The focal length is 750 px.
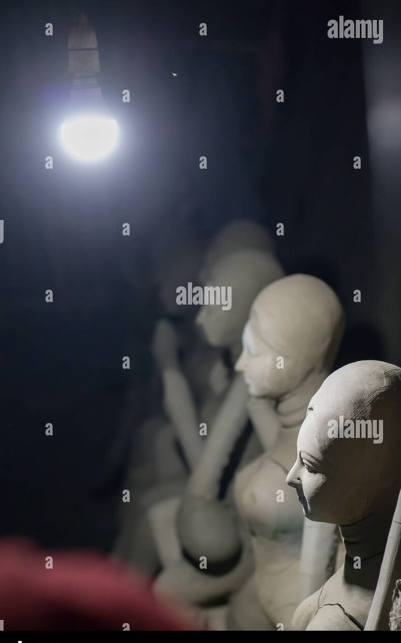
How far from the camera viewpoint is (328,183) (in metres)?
2.53

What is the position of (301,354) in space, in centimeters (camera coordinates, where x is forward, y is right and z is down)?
(242, 33, 11)

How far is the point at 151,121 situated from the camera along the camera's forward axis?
2558 mm

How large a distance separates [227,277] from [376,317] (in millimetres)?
520

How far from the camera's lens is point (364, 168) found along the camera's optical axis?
2.54 meters

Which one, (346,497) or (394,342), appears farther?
(394,342)

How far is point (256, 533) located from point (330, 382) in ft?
2.35

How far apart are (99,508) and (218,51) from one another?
161 cm

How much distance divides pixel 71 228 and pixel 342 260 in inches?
36.5

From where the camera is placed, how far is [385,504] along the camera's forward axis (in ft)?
6.65

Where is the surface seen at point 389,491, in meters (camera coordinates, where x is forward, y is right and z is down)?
(2.02, 0.51, 0.46)

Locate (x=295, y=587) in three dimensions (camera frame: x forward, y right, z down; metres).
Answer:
(2.42, 0.31, 0.86)

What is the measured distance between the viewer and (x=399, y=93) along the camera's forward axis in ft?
8.34

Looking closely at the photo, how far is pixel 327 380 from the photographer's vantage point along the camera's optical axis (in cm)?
204

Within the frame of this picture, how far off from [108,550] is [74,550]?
0.37 feet

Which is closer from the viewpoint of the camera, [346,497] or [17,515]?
[346,497]

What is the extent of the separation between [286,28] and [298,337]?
1.06m

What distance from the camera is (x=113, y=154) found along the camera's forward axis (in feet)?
8.38

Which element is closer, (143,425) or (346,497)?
(346,497)

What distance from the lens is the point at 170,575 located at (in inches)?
98.2

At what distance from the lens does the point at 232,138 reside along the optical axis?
8.38 feet
